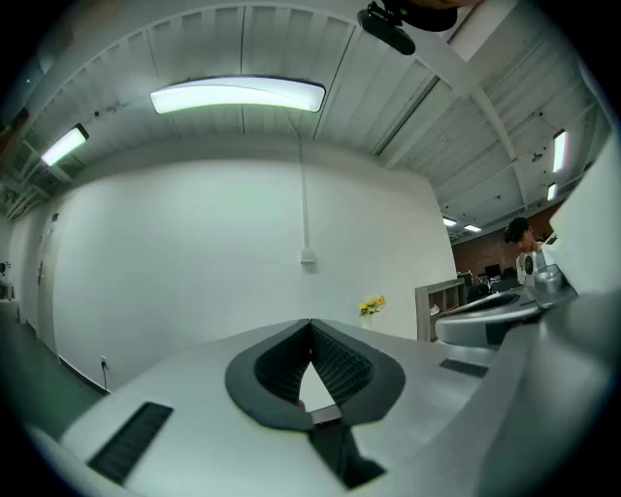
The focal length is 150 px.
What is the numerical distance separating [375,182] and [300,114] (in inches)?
40.15

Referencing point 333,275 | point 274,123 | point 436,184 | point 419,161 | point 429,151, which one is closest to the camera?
point 333,275

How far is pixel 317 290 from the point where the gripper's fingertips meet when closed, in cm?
88.3

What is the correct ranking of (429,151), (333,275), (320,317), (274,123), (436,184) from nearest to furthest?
(320,317) < (333,275) < (274,123) < (429,151) < (436,184)

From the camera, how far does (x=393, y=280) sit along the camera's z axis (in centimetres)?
115.2

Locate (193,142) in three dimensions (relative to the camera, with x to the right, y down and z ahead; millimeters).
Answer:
(-1139, -1033, 1004)

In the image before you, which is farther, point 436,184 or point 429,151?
point 436,184

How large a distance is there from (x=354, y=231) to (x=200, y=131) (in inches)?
69.84

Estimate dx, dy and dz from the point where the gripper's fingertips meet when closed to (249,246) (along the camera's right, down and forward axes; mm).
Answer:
(-409, -69, 811)

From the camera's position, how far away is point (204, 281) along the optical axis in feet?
2.58

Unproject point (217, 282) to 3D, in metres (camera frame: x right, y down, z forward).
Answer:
(-0.578, 0.215, 0.809)

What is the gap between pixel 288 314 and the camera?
2.865 feet

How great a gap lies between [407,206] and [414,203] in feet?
0.66

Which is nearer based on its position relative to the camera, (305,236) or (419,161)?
(305,236)

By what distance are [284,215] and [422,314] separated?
5.095ft

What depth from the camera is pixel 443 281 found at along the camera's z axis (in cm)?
135.6

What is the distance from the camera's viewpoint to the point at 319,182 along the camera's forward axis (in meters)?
1.21

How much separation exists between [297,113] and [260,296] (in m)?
1.59

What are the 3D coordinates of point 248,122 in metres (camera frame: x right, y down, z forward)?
(-0.593, -1.204, 1.084)

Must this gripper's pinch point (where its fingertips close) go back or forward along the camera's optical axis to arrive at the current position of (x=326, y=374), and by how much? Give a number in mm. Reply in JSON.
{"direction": "back", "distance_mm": 27}

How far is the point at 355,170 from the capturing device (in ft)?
4.54

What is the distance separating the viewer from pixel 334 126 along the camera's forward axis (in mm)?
1250

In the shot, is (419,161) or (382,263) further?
(419,161)

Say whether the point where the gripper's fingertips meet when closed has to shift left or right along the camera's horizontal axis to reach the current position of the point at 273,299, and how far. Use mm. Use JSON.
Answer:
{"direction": "left", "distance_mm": 244}

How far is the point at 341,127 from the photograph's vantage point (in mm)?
1265

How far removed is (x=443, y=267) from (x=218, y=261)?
7.476ft

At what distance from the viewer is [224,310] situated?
2.555 ft
